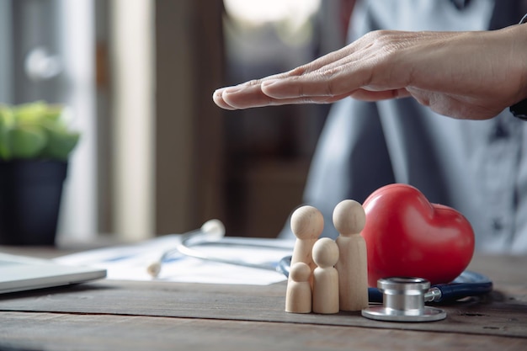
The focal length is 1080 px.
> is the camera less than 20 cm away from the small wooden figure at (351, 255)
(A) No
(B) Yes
A
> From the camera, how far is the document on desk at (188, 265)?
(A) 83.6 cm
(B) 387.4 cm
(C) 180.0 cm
A
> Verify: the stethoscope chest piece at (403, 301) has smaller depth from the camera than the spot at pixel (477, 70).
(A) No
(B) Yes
B
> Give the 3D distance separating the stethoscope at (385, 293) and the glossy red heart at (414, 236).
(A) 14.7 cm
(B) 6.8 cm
B
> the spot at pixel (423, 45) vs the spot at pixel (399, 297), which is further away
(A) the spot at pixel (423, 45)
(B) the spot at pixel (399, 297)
A
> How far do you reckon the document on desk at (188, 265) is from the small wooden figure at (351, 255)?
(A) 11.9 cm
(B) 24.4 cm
B
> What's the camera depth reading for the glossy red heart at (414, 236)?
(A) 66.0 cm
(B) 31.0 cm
A
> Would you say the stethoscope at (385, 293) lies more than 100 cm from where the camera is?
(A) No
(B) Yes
A
